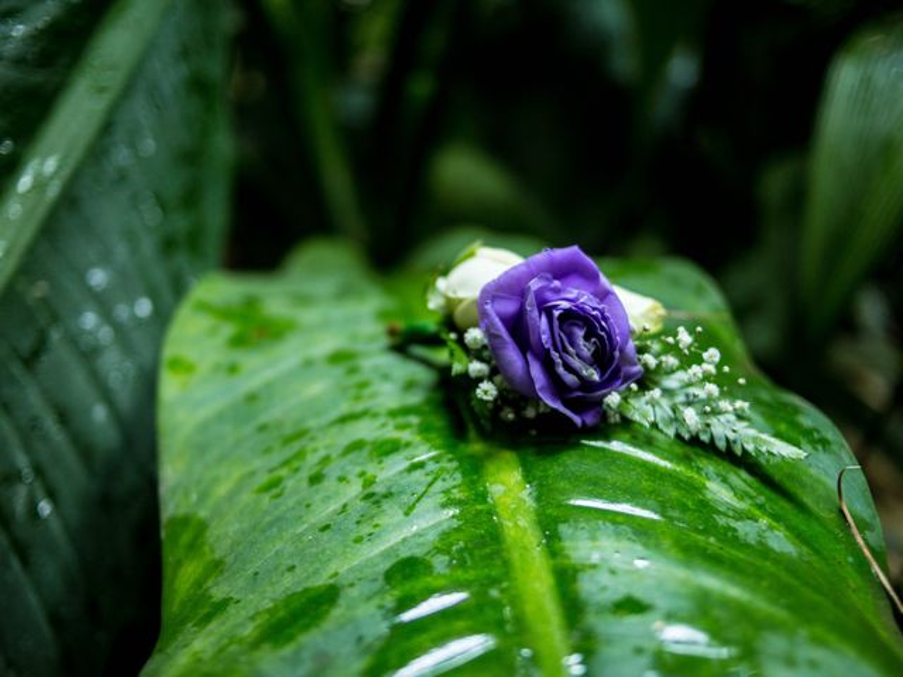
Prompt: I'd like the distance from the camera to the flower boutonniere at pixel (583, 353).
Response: 11.3 in

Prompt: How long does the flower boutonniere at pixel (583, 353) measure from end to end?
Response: 4.1 in

